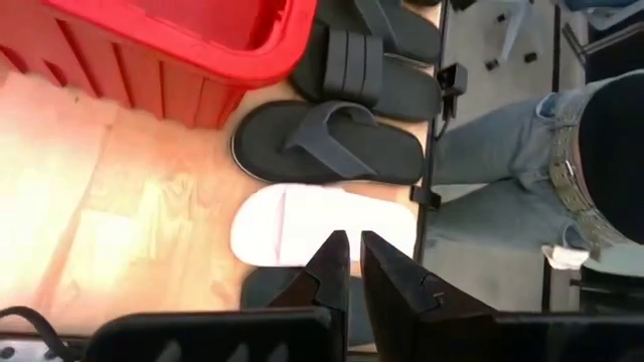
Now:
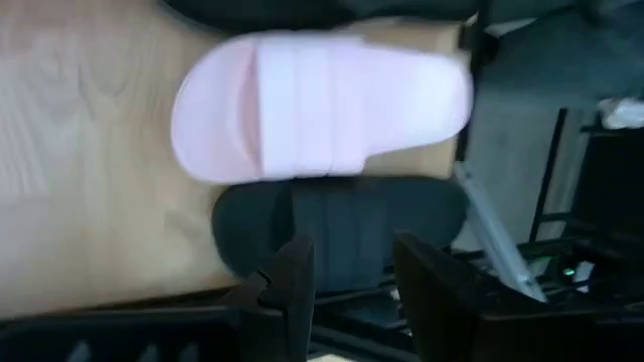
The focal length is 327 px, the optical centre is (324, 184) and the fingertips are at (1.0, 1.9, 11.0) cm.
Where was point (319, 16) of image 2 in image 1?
[321, 177]
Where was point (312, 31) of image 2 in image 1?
[317, 184]
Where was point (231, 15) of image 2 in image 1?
[273, 173]
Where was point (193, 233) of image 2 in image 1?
[227, 298]
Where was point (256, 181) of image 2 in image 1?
[275, 266]
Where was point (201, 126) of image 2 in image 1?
[249, 229]
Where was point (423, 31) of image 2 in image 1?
[386, 189]
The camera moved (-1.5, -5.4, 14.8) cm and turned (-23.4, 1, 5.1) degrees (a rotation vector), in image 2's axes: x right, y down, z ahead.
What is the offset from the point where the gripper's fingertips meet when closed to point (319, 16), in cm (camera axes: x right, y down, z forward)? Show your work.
Match in image 1: (321, 177)
Lens distortion: small, but the shift is too small to rely on once the turn is undone
Depth by eye ≈ 23.1 cm
Right of the camera = (x - centre x) * depth / focal length = (319 - 324) * 23.1 / 327 = -0.4 cm
Down from the camera = (y - centre y) * depth / focal length = (16 - 184) * 23.1 / 327 = -11.9 cm
From the fingertips = (right, down, depth) - fingertips = (-0.4, -11.9, 23.1) - (1.0, 1.9, 11.0) = (-1.4, -13.8, 12.1) cm
Between the fingers? no
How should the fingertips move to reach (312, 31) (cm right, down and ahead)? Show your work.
Match in image 1: (317, 184)
Lens distortion: small
With the camera's turn undone = (317, 184) rotated by (23.4, -1, -5.1) degrees = (304, 44)
Disparity in y = 44 - 31 = 13 px
Pixels from centre = 44 - 184 = -140 px
Depth = (focal length * move down - pixels from centre * move ahead) / disparity = (327 * (-5.4) - (-140) * 14.8) / 13 = (-1765.8 - (-2072)) / 13 = 306.2 / 13 = 23.6 cm
Right of the camera = (x - centre x) * depth / focal length = (312 - 324) * 23.6 / 327 = -0.9 cm
Down from the camera = (y - centre y) * depth / focal length = (31 - 184) * 23.6 / 327 = -11.0 cm
From the fingertips = (right, down, depth) - fingertips = (-0.9, -11.0, 23.6) - (1.0, 1.9, 11.0) = (-1.9, -12.9, 12.6) cm
Between the fingers? no
